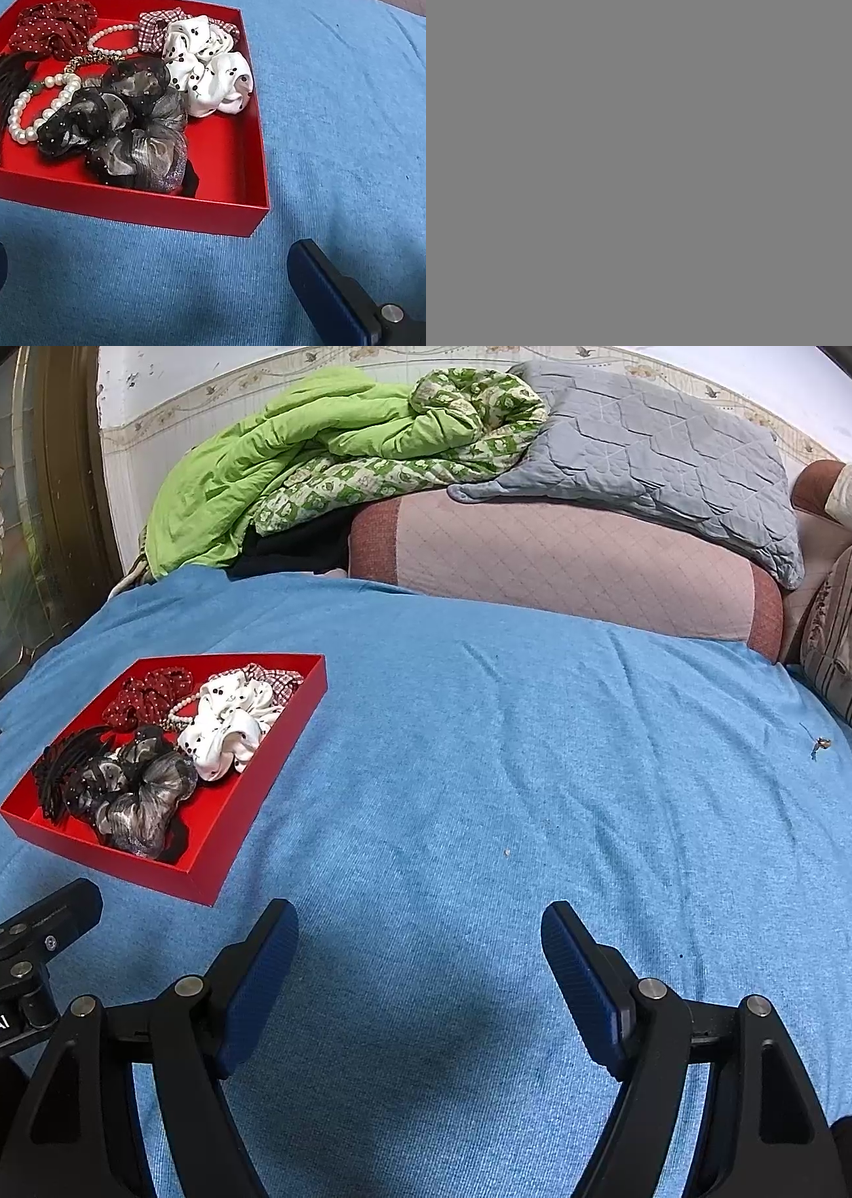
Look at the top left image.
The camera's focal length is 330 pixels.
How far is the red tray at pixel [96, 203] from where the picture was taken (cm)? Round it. 18
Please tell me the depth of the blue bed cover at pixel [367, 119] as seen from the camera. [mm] 307
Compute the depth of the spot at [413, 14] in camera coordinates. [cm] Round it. 56
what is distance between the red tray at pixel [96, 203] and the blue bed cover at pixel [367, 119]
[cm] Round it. 27
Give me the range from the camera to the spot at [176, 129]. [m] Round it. 0.21
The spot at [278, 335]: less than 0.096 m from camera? no
